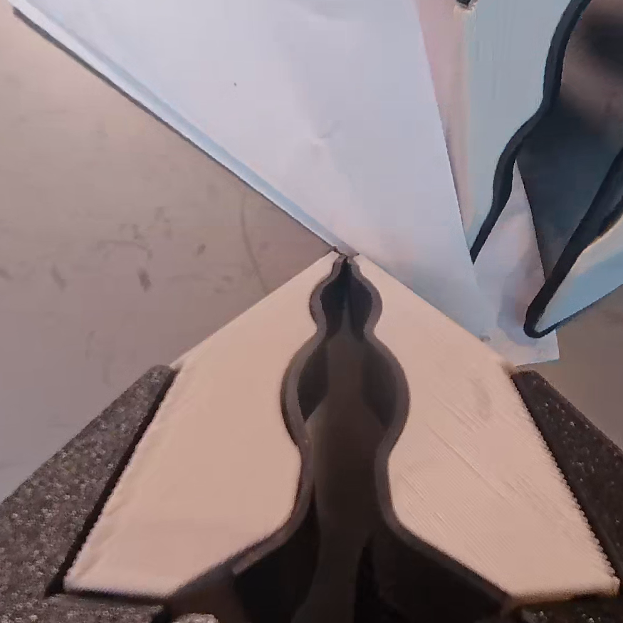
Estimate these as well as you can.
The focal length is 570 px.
Q: How far away from the viewer does the point at (x=185, y=274) sit?
A: 154 millimeters
Q: How far away from the viewer does the point at (x=584, y=278) sit?
A: 127 millimeters
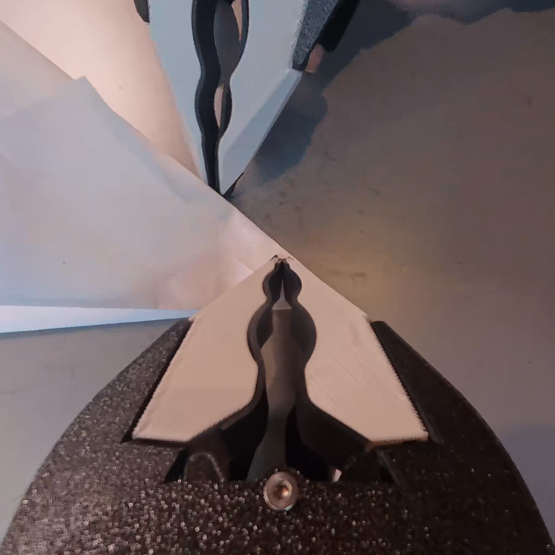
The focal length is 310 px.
Q: How far away from the viewer does the point at (x=86, y=275) sit?
A: 132 millimeters
Q: How far away from the viewer does the point at (x=101, y=255) sit?
A: 136 millimeters
